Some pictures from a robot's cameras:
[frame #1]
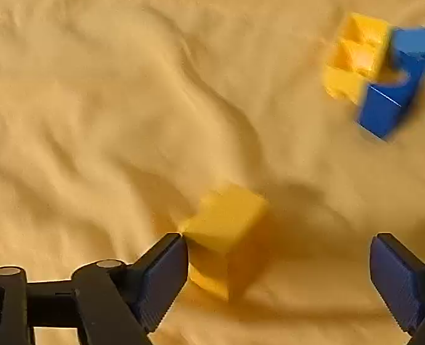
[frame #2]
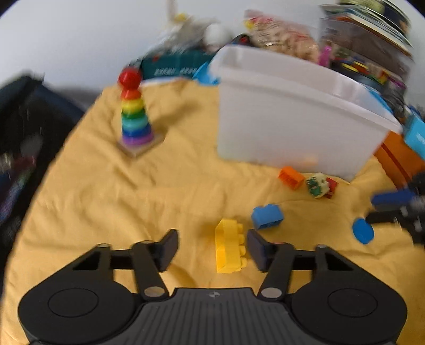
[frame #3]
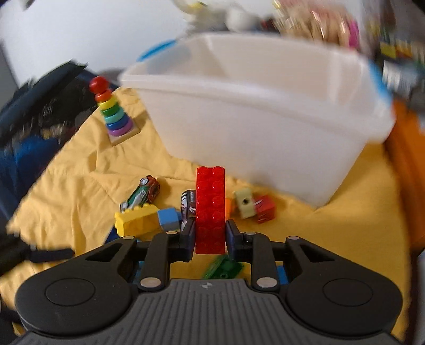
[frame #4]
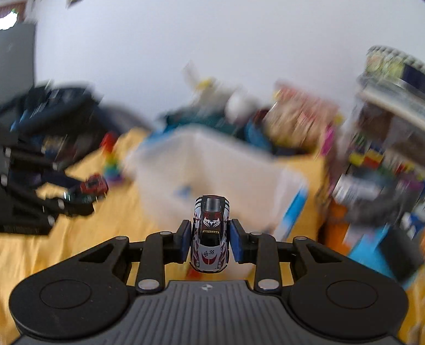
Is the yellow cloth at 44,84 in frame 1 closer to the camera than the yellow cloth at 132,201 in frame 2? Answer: nope
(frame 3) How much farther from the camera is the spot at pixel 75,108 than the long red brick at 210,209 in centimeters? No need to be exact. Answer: 66
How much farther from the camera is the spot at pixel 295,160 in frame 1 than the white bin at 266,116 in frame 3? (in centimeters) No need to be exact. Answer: 7
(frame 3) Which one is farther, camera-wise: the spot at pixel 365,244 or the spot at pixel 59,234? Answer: spot at pixel 59,234
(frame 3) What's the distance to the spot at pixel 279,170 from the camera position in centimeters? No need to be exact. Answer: 18
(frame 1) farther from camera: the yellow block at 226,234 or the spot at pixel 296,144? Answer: spot at pixel 296,144
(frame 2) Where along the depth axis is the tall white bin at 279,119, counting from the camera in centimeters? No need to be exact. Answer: 21
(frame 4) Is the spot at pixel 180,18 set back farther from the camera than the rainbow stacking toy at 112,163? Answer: yep
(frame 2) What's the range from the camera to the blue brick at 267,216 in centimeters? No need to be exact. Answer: 20
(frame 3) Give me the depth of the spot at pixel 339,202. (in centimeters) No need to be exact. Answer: 19
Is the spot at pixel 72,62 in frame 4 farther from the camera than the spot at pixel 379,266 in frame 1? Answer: yep
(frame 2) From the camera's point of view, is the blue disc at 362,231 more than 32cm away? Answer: nope
